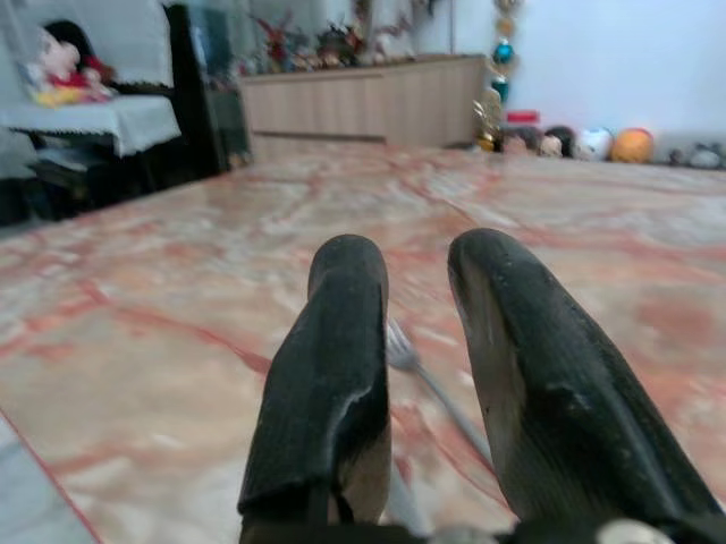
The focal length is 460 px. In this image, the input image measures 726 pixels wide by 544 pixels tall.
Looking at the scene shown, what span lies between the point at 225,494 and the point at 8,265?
51.5 cm

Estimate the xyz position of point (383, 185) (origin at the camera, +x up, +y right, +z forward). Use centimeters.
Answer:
(13.7, 3.5, 78.7)

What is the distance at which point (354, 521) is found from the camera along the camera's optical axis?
6.5cm

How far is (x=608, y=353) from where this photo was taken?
0.222 ft

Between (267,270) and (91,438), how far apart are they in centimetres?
24.7

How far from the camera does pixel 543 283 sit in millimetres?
77

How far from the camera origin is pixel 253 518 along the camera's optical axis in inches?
2.39

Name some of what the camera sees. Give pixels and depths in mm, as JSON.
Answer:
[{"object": "fork", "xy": [398, 345], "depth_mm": 362}]

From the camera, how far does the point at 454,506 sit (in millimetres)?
236

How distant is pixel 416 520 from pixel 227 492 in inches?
4.15

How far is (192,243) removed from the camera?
0.60m

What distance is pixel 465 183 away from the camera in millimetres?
770

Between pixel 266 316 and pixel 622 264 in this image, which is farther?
pixel 622 264

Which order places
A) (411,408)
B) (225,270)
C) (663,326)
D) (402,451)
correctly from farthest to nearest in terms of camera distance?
(225,270) → (663,326) → (411,408) → (402,451)

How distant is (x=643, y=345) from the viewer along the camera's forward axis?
0.35m

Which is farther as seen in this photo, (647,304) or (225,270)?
(225,270)

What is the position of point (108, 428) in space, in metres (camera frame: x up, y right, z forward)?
(-0.110, -0.171, 0.303)

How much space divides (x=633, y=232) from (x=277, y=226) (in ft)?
1.48
